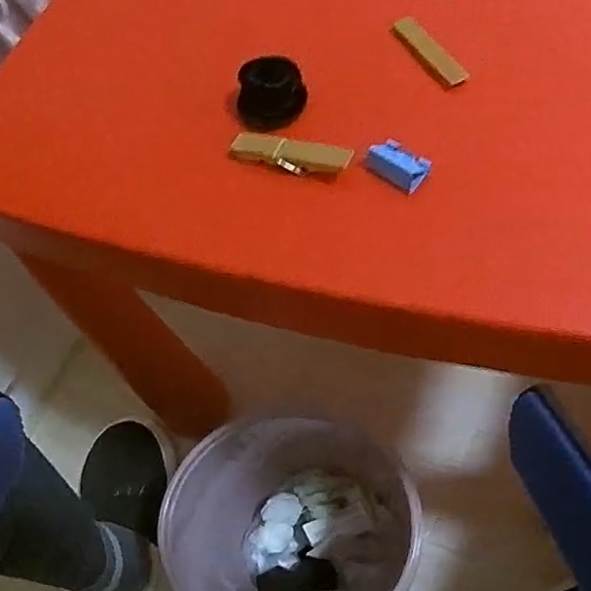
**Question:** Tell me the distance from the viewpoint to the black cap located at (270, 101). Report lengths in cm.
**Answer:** Roughly 28.6 cm.

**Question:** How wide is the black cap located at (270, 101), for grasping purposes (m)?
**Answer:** About 0.033 m.

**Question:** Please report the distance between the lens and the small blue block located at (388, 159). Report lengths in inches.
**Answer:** Approximately 10.0 in.

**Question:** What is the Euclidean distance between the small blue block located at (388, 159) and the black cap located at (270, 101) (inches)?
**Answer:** Approximately 2.7 in.

